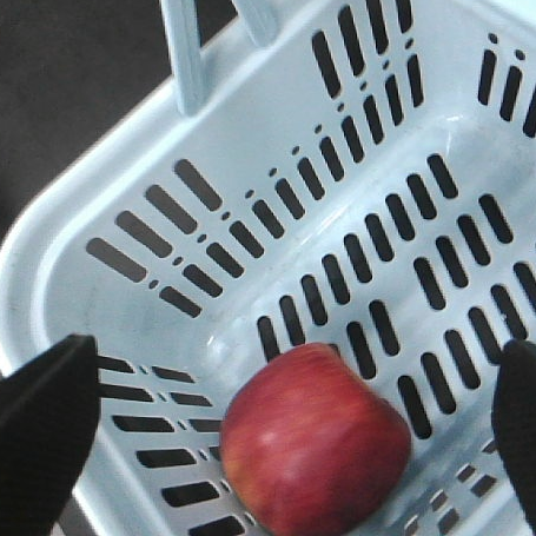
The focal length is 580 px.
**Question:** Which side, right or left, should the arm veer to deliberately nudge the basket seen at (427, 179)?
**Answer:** Right.

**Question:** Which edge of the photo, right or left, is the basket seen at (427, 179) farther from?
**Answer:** Left.

